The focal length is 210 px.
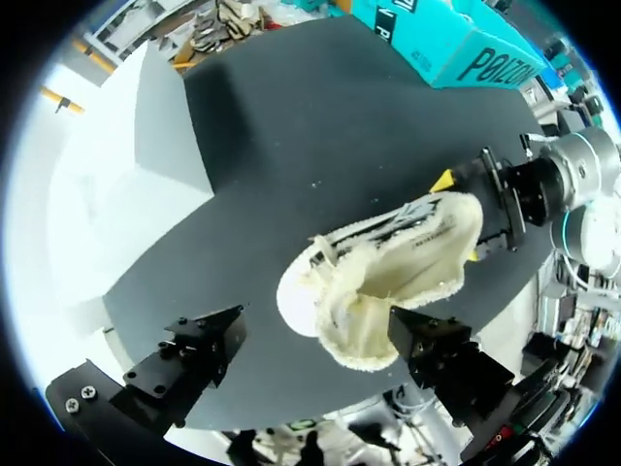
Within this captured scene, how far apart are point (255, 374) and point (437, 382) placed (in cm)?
27.8

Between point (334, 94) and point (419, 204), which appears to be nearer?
point (419, 204)

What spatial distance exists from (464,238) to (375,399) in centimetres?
88.0

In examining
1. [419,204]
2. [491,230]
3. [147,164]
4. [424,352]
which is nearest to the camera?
[424,352]

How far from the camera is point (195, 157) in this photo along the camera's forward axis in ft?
0.74

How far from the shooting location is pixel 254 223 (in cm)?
24.3

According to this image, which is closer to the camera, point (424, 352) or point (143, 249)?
point (424, 352)

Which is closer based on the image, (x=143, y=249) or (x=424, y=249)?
(x=424, y=249)

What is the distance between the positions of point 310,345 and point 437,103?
41.3 centimetres

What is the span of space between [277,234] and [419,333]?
19.8cm

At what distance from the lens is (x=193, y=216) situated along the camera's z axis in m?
0.24

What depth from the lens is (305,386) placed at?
0.24 metres

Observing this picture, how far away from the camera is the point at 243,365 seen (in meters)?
0.24

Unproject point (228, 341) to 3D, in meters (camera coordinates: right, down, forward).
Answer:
(-0.039, 0.046, 0.078)

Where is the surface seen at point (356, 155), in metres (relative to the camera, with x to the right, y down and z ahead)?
(0.051, -0.104, 0.241)

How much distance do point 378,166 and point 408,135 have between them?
71 millimetres

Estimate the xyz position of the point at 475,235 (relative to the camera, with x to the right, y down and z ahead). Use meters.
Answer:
(0.193, -0.003, 0.192)

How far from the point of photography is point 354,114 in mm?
240

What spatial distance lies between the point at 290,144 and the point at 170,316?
0.31 metres

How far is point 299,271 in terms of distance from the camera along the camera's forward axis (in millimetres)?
223

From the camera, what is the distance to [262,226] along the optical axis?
0.797 feet

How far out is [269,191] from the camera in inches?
9.55

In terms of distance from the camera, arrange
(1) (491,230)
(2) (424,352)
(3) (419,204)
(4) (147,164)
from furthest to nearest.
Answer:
(1) (491,230) > (3) (419,204) > (4) (147,164) > (2) (424,352)
